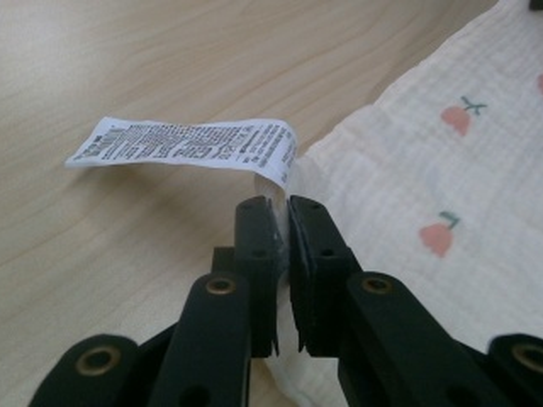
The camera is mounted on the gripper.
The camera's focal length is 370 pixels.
point (94, 275) camera distance ... 123mm
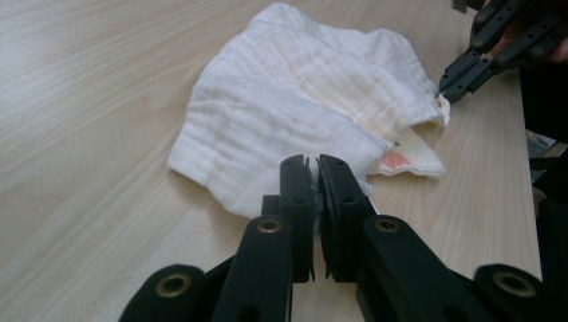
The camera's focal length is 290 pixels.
point (291, 150) camera distance ... 137mm
